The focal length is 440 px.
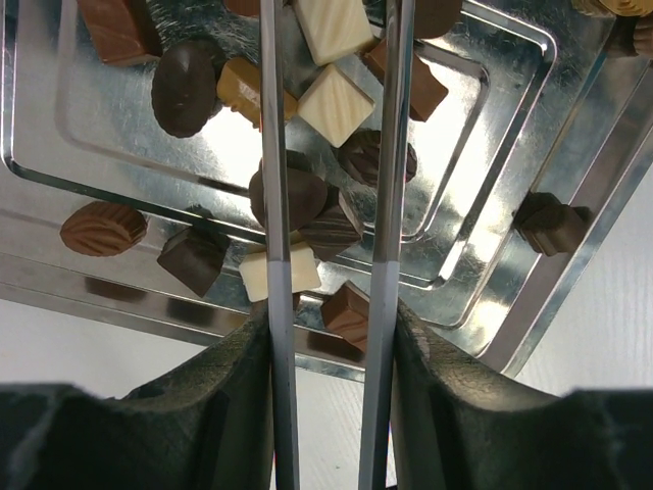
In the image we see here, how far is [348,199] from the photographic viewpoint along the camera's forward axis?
8.44 inches

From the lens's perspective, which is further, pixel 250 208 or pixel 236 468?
pixel 250 208

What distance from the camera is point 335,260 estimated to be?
0.752ft

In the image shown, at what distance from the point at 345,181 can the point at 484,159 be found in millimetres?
67

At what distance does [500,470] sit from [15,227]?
0.795 ft

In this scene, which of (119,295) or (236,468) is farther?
(119,295)

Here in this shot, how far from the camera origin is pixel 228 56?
187 millimetres

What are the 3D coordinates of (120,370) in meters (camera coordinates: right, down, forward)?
(-0.118, 0.072, 0.256)

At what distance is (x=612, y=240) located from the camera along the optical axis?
229mm

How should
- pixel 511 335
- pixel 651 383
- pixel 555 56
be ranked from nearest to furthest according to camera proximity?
1. pixel 555 56
2. pixel 511 335
3. pixel 651 383

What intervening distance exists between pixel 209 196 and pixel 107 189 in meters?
0.048

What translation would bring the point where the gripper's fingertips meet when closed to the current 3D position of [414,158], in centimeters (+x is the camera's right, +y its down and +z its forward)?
(3.7, -5.8, 4.8)

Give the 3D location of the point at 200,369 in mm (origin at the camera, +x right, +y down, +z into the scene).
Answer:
(-24, 24, 86)

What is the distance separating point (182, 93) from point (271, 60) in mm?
82

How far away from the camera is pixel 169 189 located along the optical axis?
0.211m

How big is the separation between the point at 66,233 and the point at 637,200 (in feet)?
0.914

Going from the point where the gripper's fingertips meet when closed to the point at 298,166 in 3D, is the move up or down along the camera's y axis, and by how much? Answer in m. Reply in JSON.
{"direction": "up", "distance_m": 0.056}

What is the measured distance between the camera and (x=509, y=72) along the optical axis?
0.193 metres

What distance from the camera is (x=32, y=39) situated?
183mm

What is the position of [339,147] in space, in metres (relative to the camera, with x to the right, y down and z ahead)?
(0.006, -0.045, 0.203)

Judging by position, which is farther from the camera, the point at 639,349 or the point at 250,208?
the point at 639,349

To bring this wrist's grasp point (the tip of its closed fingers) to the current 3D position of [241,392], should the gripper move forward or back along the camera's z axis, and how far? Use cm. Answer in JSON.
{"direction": "back", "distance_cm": 7.2}

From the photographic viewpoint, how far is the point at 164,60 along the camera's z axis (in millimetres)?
171

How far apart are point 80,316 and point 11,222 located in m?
0.056

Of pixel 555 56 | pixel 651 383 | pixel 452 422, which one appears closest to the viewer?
pixel 452 422

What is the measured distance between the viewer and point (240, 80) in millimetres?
173

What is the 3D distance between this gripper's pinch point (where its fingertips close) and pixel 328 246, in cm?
6.2
